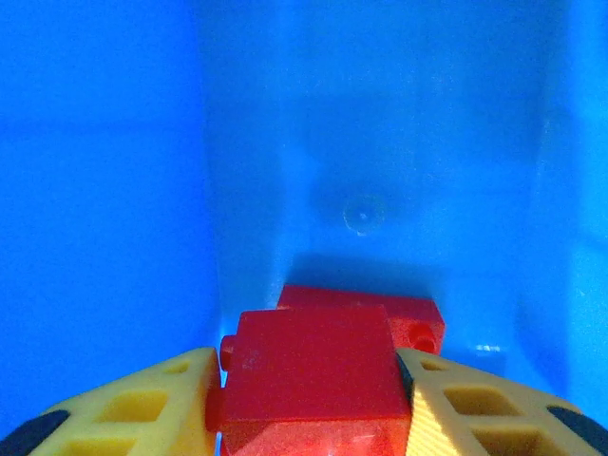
Question: How much more remote from the camera is the spot at (158, 252) than the spot at (336, 348)?
Answer: Relative to the spot at (336, 348), the spot at (158, 252) is further back by 27 millimeters.

Question: How much more remote from the camera is the spot at (371, 303) than the spot at (315, 23)?
Answer: Relative to the spot at (315, 23), the spot at (371, 303) is further back by 21 millimeters.

Question: How much more remote from the camera is the spot at (181, 74) than the spot at (604, 285)?
Answer: Relative to the spot at (604, 285), the spot at (181, 74) is further back by 25 millimeters.

Question: Say the depth of the spot at (353, 73).
Answer: The range from the camera to the spot at (353, 73) is 134 millimeters.

